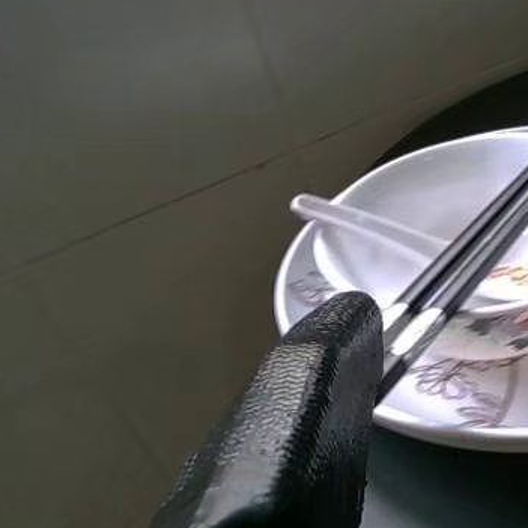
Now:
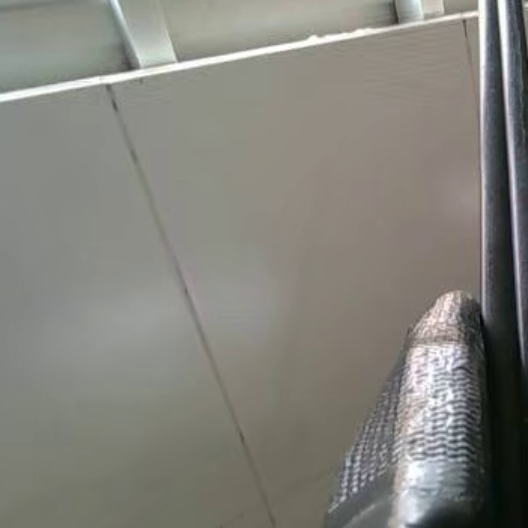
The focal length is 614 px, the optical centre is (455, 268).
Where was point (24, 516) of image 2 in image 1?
[124, 117]
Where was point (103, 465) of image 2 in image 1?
[176, 87]
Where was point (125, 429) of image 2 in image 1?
[191, 60]
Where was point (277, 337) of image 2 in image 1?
[301, 3]
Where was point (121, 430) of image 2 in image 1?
[187, 60]
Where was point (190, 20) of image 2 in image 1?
out of view
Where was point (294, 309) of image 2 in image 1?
out of view
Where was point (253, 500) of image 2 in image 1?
[286, 144]
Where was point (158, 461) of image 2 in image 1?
[216, 93]
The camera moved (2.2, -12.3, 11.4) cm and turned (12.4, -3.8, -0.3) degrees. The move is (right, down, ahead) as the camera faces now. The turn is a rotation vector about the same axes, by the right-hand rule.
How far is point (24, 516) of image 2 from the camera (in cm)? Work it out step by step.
Match in image 1: (124, 117)
Lens distortion: small
Corrected for the turn = (124, 117) rotated by (-12.4, 3.8, 0.3) degrees = (184, 254)
Parallax in y = 254 - 516 = -262 px
Pixels from centre = 254 - 268 = -14 px
Depth = (focal length * move down - pixels from centre * move ahead) / parallax = (614 * (-12.3) - (-14) * 11.4) / (-262) = (-7552.2 - (-159.6)) / (-262) = -7392.6 / (-262) = 28.2 cm
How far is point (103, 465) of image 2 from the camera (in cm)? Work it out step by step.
Match in image 1: (176, 87)
Lens distortion: small
Corrected for the turn = (176, 87) rotated by (-12.4, 3.8, 0.3) degrees = (234, 226)
Parallax in y = 226 - 465 = -239 px
Pixels from centre = 226 - 268 = -42 px
Depth = (focal length * move down - pixels from centre * move ahead) / parallax = (614 * (-12.3) - (-42) * 11.4) / (-239) = (-7552.2 - (-478.8)) / (-239) = -7073.4 / (-239) = 29.6 cm
